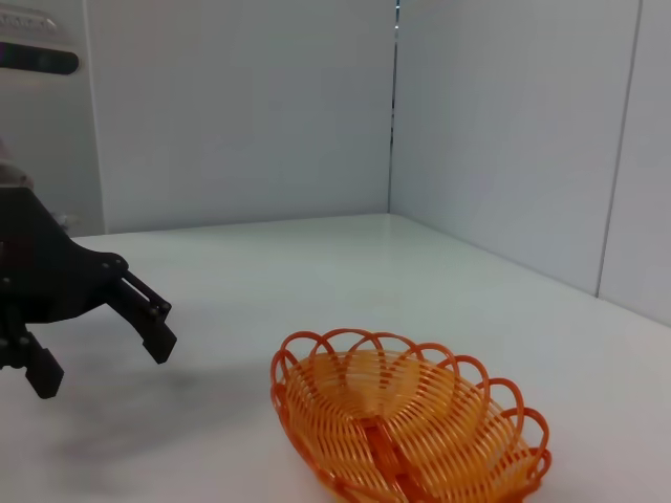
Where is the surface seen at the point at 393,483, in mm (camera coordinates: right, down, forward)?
(25, 114, 315)

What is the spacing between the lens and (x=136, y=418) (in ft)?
1.236

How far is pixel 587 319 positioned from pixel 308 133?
0.465m

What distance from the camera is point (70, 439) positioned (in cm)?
35.6

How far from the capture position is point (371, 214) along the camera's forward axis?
0.938 metres

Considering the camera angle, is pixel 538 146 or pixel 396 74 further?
pixel 396 74

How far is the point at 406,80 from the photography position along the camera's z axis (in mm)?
868

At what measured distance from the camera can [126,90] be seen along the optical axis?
0.765 meters

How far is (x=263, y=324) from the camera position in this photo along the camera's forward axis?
51.8 centimetres

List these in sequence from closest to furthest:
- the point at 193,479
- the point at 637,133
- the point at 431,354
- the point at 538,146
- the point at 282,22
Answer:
1. the point at 193,479
2. the point at 431,354
3. the point at 637,133
4. the point at 538,146
5. the point at 282,22

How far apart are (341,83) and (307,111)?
6.1 cm

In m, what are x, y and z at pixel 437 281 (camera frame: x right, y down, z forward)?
(0.096, 0.028, 0.638)

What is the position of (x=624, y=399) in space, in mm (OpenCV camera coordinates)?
(181, 94, 412)

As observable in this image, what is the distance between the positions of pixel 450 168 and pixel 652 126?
29.2 centimetres

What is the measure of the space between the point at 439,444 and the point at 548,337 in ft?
0.673

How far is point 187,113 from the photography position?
799 millimetres

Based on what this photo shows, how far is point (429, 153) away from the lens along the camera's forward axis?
83.7cm

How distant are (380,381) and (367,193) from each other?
1.850ft

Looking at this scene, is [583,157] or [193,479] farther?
[583,157]

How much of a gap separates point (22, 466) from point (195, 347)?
0.524ft

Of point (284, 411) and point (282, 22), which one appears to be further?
point (282, 22)

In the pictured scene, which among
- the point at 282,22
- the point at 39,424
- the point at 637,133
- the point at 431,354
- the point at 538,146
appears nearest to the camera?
the point at 39,424

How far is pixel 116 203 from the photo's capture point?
2.609ft
